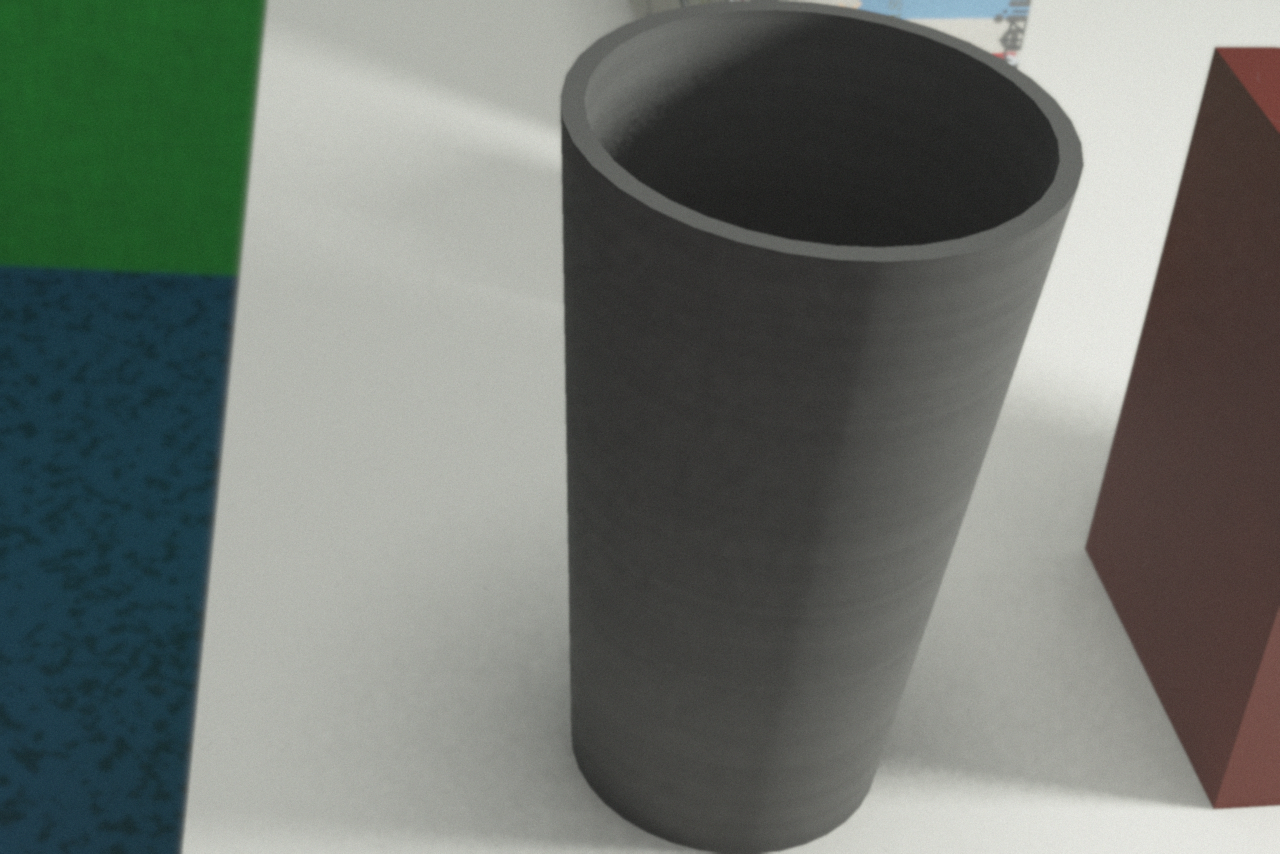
In terms of distance to the camera, between pixel (x=1151, y=399) and the cup near (x=780, y=389) the larger belongs to pixel (x=1151, y=399).
The depth gap between pixel (x=1065, y=129) and the farther pixel (x=395, y=131) is 19.6 centimeters.
The depth of pixel (x=1058, y=423) is 44.5 centimeters.
Between pixel (x=244, y=216) and pixel (x=513, y=344), the greater distance from the camera belongs to pixel (x=244, y=216).
